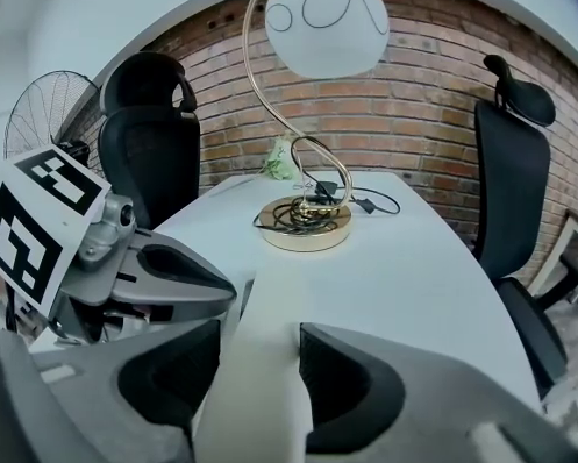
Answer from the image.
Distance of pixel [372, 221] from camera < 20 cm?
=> no
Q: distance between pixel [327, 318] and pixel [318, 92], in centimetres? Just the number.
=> 63.7
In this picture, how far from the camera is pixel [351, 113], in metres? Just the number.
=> 0.513
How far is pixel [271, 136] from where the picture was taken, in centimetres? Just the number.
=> 59.9
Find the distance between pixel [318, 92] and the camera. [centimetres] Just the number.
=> 49.6
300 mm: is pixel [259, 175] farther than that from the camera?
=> yes
